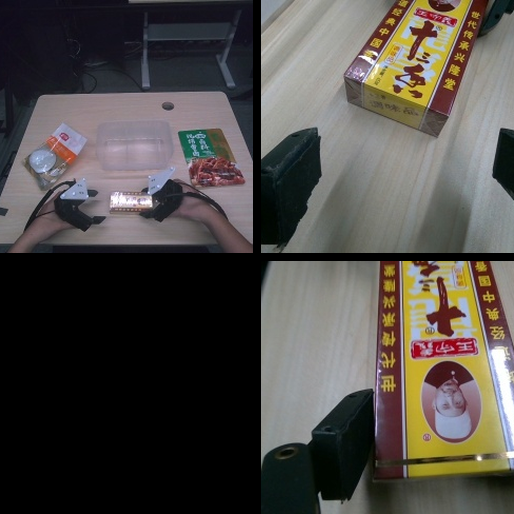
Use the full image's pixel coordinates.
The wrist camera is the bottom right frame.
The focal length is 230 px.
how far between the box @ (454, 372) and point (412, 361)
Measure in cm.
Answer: about 1.6 centimetres
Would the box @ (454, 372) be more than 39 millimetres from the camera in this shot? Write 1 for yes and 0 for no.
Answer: 1
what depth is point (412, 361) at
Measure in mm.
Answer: about 84 millimetres
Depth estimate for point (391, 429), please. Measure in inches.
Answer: about 3.0 inches
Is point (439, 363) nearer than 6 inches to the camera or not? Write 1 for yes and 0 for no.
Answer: 1
